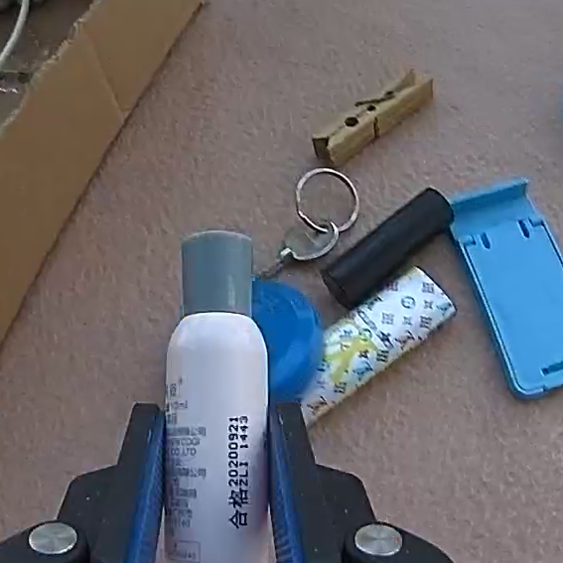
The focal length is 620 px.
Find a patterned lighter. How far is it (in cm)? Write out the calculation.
Location: (375, 344)
Opposite edges: (346, 316), (386, 370)
Apparent size = √((386 - 346)² + (370 - 316)²) = 67 px
True size ≈ 2.2 cm
Distance from the camera = focal length × true size / apparent size = 620 × 2.2 / 67 = 20.4 cm
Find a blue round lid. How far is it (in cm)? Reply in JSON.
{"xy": [292, 328], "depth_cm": 18.7}
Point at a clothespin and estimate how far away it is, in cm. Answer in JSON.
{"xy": [369, 115], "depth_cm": 23.5}
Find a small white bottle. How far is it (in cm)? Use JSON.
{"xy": [216, 419], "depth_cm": 10.6}
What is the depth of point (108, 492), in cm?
9.0
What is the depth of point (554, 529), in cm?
15.7
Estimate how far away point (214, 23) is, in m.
0.302
